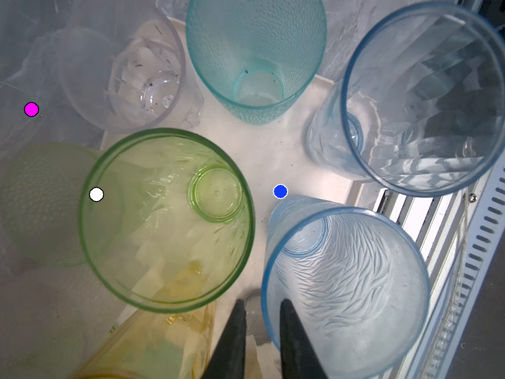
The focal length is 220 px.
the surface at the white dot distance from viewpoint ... 10.7 cm
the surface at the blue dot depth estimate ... 24.5 cm
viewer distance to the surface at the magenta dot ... 25.0 cm
